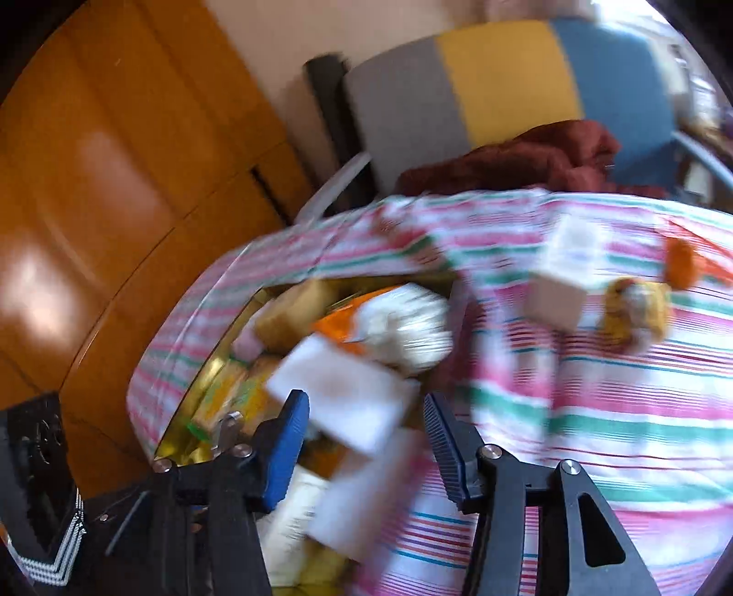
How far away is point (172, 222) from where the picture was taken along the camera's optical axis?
776 millimetres

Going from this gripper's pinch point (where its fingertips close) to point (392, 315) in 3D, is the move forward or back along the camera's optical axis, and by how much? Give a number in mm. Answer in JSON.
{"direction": "forward", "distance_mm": 48}

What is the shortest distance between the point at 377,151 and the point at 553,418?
3.266ft

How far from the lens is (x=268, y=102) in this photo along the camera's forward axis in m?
1.039

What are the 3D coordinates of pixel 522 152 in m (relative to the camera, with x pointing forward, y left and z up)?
(0.434, -0.320, 0.344)

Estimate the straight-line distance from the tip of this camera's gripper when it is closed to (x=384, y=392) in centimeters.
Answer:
5.4

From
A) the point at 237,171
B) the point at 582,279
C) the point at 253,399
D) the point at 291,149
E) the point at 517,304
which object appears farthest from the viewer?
the point at 291,149

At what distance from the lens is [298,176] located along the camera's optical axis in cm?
126.1

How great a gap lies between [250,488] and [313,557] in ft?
0.520

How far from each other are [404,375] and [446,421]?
0.309ft

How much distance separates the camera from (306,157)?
1294 millimetres

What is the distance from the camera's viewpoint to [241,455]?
73mm

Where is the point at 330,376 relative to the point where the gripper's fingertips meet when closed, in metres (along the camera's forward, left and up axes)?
(0.067, 0.025, -0.002)

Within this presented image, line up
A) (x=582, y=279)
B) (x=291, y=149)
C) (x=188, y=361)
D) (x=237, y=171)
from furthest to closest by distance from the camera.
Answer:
(x=291, y=149) > (x=237, y=171) > (x=188, y=361) > (x=582, y=279)

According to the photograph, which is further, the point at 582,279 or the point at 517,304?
the point at 517,304

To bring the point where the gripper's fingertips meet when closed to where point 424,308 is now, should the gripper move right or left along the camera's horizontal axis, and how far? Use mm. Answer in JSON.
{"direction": "right", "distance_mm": 39}

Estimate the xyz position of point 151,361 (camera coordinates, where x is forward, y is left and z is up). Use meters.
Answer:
(0.542, 0.524, -0.098)

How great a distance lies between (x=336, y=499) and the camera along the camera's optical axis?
0.527 feet

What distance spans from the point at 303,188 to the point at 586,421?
1443 millimetres

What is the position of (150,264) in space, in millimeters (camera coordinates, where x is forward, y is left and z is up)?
(721, 710, 188)

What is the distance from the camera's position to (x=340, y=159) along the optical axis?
101.9cm

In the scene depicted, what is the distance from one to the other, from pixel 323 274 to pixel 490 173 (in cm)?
41.8

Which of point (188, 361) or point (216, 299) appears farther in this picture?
point (216, 299)

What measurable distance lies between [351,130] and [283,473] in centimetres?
114.5

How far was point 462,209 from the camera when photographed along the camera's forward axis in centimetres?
36.1

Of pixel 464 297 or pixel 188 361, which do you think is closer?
pixel 464 297

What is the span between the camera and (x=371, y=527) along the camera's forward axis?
14.3 centimetres
